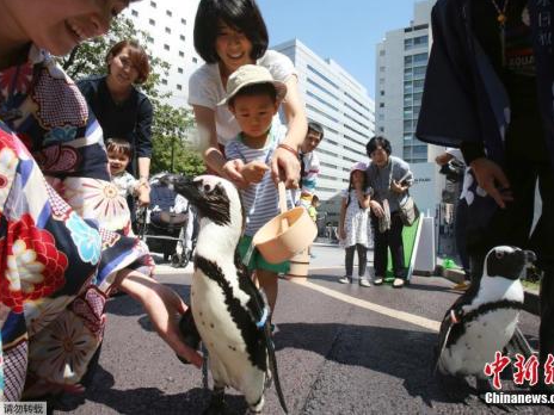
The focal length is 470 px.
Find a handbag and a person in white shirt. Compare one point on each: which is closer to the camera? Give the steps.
Handbag: pixel (407, 206), depth ≈ 453.0 cm
Person in white shirt: pixel (222, 57), depth ≈ 204.9 cm
Comparison: 204.9 < 453.0
Closer to the camera: person in white shirt
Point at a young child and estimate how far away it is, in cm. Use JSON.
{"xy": [254, 160], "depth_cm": 196.6}
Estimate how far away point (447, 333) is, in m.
1.65
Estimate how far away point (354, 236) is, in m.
4.62
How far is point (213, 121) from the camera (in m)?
2.13
